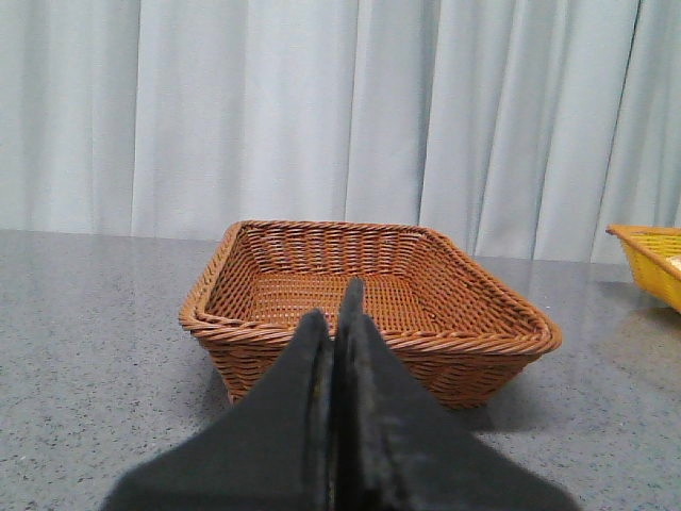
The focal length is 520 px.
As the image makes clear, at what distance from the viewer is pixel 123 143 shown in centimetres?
75.1

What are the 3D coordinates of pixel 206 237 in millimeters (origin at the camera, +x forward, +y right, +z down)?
(798, -206, 9)

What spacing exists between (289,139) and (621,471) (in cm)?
58.9

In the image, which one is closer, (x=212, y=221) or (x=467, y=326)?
(x=467, y=326)

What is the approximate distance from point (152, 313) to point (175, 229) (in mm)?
316

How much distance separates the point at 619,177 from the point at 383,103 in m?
0.388

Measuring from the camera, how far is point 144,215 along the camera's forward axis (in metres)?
0.780

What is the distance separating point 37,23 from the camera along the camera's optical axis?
28.04 inches

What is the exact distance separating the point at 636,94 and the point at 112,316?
0.772 metres

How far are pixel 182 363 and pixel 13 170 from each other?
0.533m

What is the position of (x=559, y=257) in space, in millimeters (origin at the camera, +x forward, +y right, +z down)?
(839, 348, 40)

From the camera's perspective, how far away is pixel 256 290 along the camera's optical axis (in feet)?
1.793

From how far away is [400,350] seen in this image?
30.2 cm

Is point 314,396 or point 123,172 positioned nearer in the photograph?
point 314,396

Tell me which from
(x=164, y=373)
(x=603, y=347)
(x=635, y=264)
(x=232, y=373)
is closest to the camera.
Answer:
(x=232, y=373)

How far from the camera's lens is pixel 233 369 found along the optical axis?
31.8 cm

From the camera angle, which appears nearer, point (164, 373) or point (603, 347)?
point (164, 373)

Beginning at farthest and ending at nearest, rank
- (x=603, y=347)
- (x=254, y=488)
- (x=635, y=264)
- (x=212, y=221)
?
(x=212, y=221) → (x=635, y=264) → (x=603, y=347) → (x=254, y=488)

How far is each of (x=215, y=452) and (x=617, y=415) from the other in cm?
38.3

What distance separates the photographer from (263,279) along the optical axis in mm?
586

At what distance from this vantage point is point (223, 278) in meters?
0.433

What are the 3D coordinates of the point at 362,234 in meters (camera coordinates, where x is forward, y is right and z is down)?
(0.628, 0.025, 0.003)

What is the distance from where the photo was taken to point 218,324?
0.298 m
